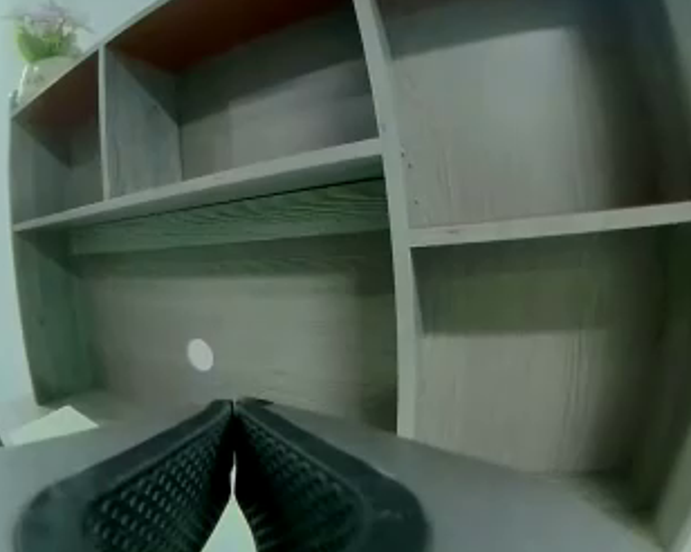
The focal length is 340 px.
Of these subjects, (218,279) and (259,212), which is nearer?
(259,212)

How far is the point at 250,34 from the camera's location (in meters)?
0.353

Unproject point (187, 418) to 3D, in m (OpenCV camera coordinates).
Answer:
(-0.044, 0.044, 0.091)

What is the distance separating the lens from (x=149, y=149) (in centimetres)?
36.8

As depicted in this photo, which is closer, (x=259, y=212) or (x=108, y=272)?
(x=259, y=212)

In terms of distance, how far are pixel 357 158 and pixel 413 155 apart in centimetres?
13.6

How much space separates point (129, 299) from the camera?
1.623ft

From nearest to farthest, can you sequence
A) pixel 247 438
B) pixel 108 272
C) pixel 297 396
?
1. pixel 247 438
2. pixel 297 396
3. pixel 108 272

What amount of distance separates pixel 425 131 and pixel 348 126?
0.270 ft

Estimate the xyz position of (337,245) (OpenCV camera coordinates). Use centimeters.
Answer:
(-0.8, -3.4, 38.6)

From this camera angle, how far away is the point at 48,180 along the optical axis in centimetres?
45.5

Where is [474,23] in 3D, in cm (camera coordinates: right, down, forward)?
(15.1, -25.3, 30.8)

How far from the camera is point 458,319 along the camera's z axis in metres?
0.371

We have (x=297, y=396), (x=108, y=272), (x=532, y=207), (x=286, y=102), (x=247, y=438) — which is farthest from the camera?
(x=108, y=272)

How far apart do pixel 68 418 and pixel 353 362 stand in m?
0.434

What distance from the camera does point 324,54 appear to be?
0.352m

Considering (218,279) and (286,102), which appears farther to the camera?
(218,279)

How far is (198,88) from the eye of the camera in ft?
1.309

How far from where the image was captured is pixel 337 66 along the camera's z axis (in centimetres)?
35.1

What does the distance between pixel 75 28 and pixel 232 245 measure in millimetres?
493

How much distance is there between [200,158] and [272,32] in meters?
0.195

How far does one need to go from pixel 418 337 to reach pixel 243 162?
0.964ft

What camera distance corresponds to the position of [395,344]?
1.273 ft
